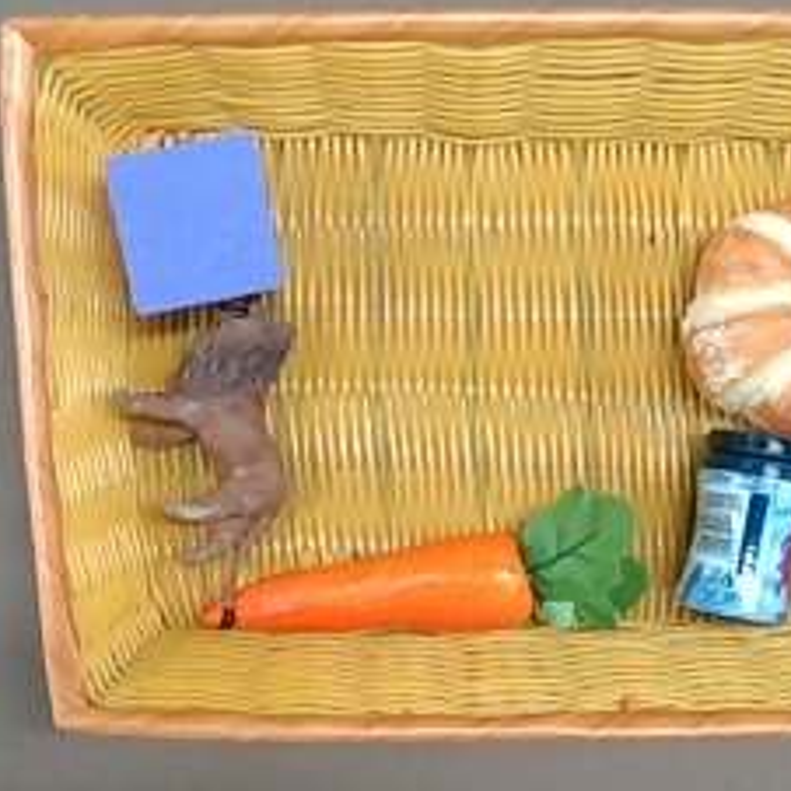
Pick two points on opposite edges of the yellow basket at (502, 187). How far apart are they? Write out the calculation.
Real span ≈ 28.4 cm
Edges: (506, 11), (516, 736)
Span in the image = √((516 - 506)² + (736 - 11)²) = 725 px
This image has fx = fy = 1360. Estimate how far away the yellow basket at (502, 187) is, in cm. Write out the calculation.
Distance from the camera = focal length × real span / span in the image = 1360 × 28.4 / 725 = 53.3 cm
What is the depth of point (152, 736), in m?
0.55
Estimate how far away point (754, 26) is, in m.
0.52
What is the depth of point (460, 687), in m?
0.57
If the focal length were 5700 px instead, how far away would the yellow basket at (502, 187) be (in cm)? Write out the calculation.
Distance from the camera = focal length × real span / span in the image = 5700 × 28.4 / 725 = 223.3 cm
